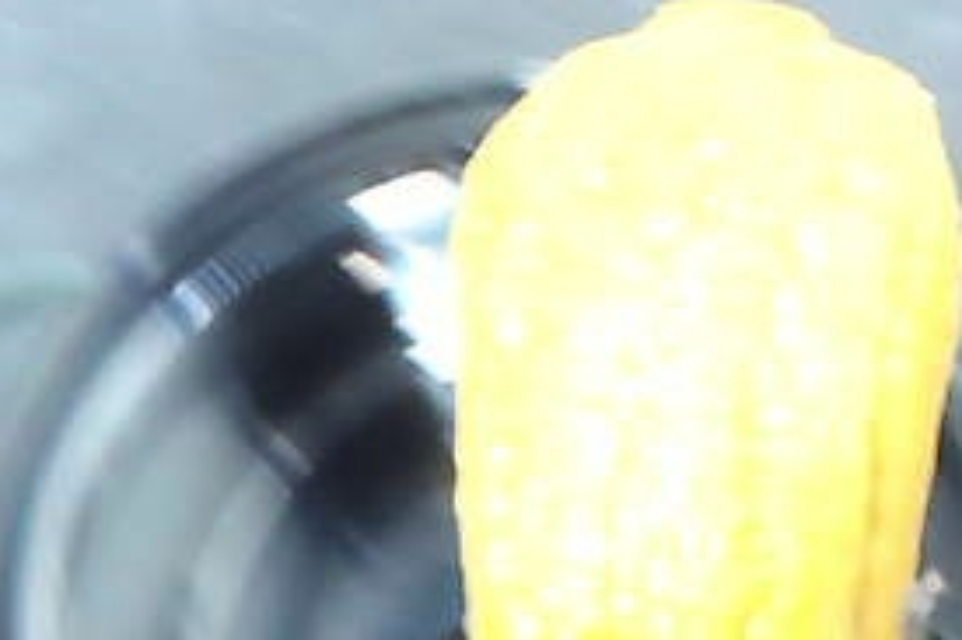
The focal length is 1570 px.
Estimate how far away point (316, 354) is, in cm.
38.0
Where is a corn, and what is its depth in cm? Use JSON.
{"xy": [711, 225], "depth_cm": 10.7}
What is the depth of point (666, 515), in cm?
10.2
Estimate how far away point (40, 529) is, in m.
0.34
